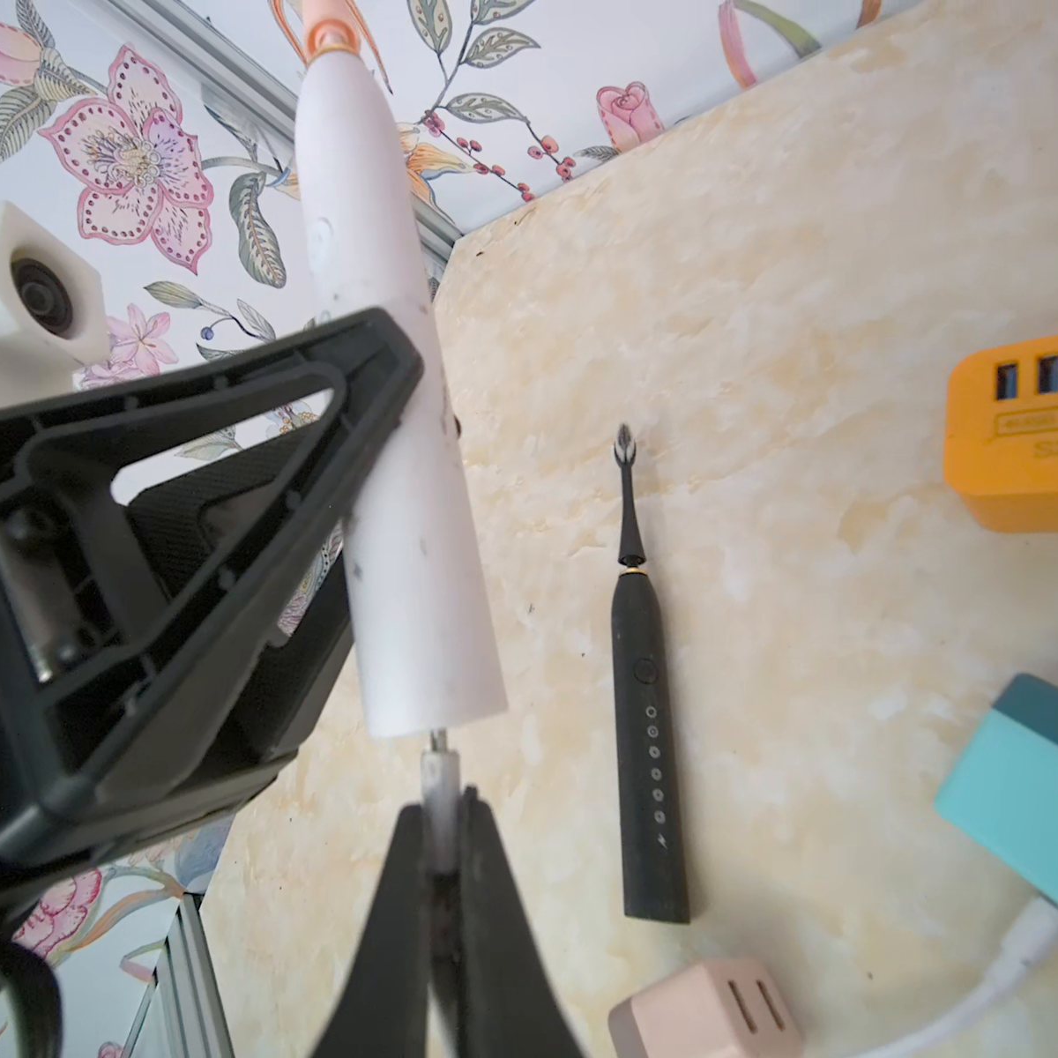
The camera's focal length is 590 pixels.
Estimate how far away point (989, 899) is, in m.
0.169
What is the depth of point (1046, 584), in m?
0.183
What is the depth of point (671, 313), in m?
0.348
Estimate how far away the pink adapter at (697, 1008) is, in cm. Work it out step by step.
Physical span ≈ 5.5 cm
Edges: (615, 1008), (788, 1008)
Span in pixels = 788 - 615 = 173 px
Depth = focal length · physical span / span in pixels = 590 · 5.5 / 173 = 18.8 cm
